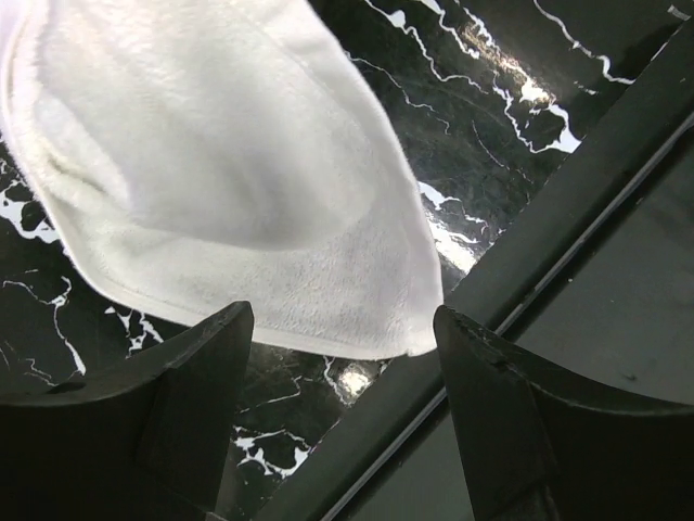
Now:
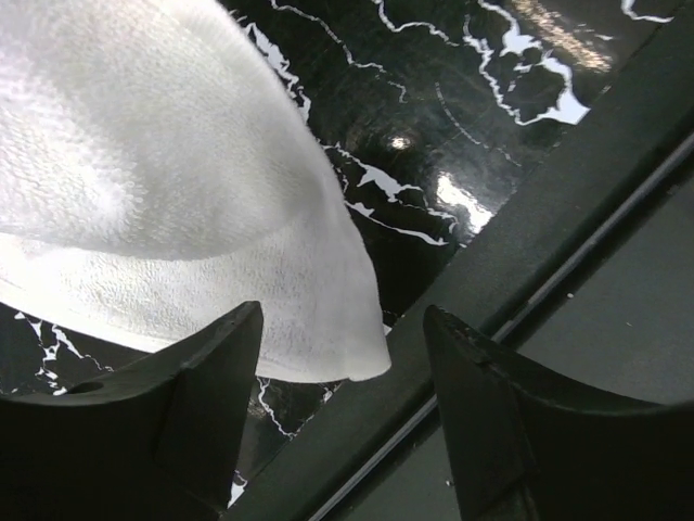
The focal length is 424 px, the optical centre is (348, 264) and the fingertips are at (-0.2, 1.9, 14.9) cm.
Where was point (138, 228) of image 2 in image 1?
[240, 220]
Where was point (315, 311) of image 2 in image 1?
[380, 298]
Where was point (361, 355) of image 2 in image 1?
[423, 332]
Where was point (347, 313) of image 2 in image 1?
[411, 296]
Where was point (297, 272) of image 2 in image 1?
[364, 266]
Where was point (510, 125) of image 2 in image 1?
[526, 153]
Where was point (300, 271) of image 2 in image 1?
[367, 265]
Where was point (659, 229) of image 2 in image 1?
[631, 229]
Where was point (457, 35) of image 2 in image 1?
[487, 86]
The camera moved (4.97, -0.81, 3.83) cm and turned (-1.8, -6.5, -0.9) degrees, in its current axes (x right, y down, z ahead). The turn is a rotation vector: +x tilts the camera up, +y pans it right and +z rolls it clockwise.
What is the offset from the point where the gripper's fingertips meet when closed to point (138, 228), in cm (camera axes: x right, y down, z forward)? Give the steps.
In image 1: (240, 220)
Lens distortion: small
With the camera's turn undone = (240, 220) rotated by (1.8, 6.5, 0.9) degrees = (290, 206)
Disparity in x = 290 - 138 = 152 px
Pixels from centre = 290 - 348 = -58 px
Depth = (focal length · move right - pixels from centre · move ahead) / disparity = (424 · 4.97 - (-58) · 3.83) / 152 = (2107.28 - (-222.14)) / 152 = 2329.42 / 152 = 15.3 cm
Right of the camera = (x - centre x) · depth / focal length = (138 - 348) · 15.3 / 424 = -7.6 cm
Down from the camera = (y - centre y) · depth / focal length = (228 - 264) · 15.3 / 424 = -1.3 cm
Offset = (right, down, depth) - fingertips = (-7.6, -1.3, 15.3) - (-0.2, 1.9, 14.9) = (-7.4, -3.2, 0.4) cm
Between the fingers? no
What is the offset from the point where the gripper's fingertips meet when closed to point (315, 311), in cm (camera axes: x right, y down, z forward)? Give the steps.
In image 1: (380, 298)
Lens distortion: small
With the camera's turn undone = (380, 298) rotated by (1.8, 6.5, 0.9) degrees = (428, 286)
Disparity in x = 428 - 315 = 113 px
Pixels from centre = 428 - 348 = 80 px
Depth = (focal length · move right - pixels from centre · move ahead) / disparity = (424 · 4.97 - 80 · 3.83) / 113 = (2107.28 - 306.4) / 113 = 1800.88 / 113 = 15.9 cm
Right of the camera = (x - centre x) · depth / focal length = (315 - 348) · 15.9 / 424 = -1.2 cm
Down from the camera = (y - centre y) · depth / focal length = (311 - 264) · 15.9 / 424 = 1.8 cm
Offset = (right, down, depth) - fingertips = (-1.2, 1.8, 15.9) - (-0.2, 1.9, 14.9) = (-1.0, -0.1, 1.0) cm
Between the fingers? maybe
